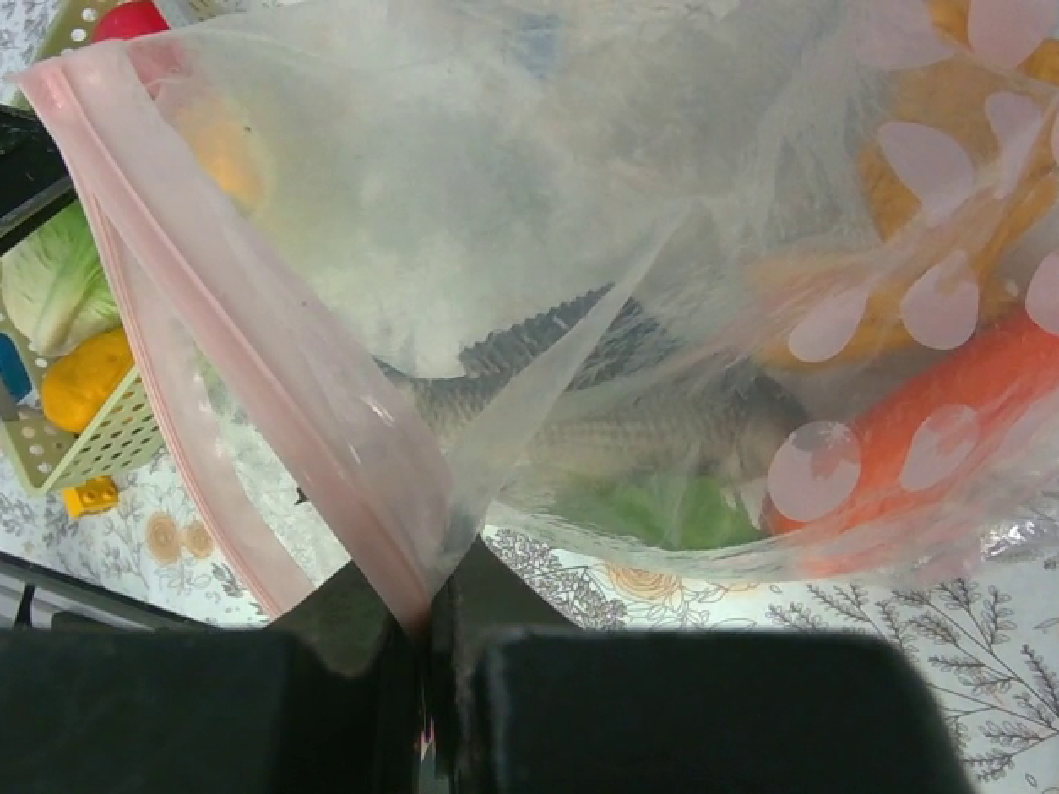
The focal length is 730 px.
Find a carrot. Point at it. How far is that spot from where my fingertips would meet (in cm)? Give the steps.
Where the fingertips would meet: at (428, 504), depth ≈ 14.9 cm
Carrot: at (1014, 364), depth ≈ 24.8 cm
Ahead = object depth - fingertip depth = 24.8 - 14.9 = 9.9 cm
Right of the fingertips ≈ 20.0 cm
Down from the fingertips ≈ -3.5 cm
Distance = √(ahead² + right² + down²) = √(9.9² + 20.0² + (-3.5)²) = 22.6 cm
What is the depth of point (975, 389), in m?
0.251
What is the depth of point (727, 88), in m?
0.298
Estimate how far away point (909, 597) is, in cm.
29.3
